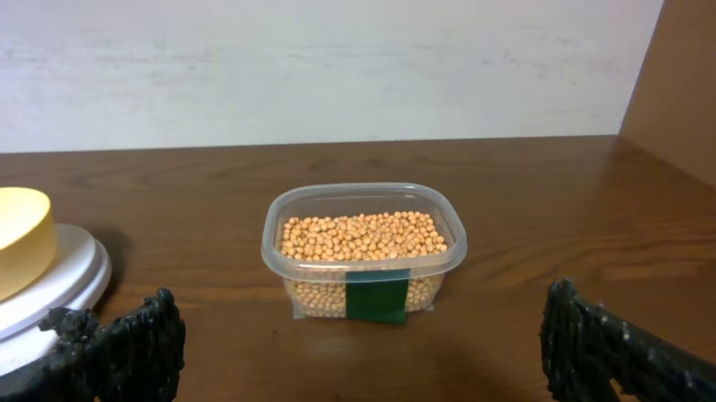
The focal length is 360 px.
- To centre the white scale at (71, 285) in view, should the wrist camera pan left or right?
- left
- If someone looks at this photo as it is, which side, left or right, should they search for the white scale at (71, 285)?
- left
